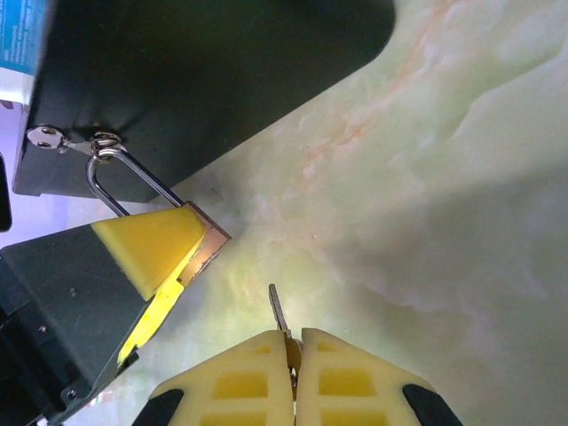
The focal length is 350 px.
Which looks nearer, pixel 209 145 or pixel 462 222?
pixel 462 222

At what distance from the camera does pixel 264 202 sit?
154 millimetres

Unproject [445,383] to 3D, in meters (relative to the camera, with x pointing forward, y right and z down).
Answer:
(0.087, 0.040, 0.043)

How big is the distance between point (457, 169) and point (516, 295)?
33 mm

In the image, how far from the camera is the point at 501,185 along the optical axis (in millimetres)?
81

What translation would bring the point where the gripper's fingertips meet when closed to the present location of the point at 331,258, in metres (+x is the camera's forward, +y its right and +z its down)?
(0.027, 0.014, -0.021)

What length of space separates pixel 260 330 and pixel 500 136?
0.114 meters

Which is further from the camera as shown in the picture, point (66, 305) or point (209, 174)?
point (209, 174)

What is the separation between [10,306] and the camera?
0.408 feet

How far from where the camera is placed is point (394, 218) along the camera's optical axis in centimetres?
10.2

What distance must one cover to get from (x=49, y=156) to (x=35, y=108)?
4.9 cm

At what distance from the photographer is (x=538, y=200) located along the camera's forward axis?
0.075m

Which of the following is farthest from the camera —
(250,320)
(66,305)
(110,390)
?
(110,390)

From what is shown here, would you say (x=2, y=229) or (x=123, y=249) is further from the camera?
(x=2, y=229)

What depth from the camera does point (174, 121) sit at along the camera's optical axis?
14.6 centimetres

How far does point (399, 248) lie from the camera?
0.329ft

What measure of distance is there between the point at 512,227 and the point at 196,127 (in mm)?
125

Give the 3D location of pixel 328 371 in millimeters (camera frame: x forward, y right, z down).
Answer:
(71, 9, 33)

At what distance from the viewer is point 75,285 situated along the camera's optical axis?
12.2 centimetres

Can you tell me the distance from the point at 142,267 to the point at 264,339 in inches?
2.50

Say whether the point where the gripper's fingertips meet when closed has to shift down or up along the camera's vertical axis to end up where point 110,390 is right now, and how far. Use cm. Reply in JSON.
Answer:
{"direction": "down", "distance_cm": 12.7}

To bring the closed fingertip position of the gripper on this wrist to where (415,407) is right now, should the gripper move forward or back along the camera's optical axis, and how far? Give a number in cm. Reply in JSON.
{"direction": "back", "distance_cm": 3.6}

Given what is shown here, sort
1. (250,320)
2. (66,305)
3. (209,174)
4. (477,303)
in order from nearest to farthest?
1. (477,303)
2. (66,305)
3. (250,320)
4. (209,174)

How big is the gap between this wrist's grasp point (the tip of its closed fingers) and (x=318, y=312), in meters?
0.032

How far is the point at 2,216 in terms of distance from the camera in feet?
0.542

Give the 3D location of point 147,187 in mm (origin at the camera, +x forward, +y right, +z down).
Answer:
(236, -95, -18)

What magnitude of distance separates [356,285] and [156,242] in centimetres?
7.7
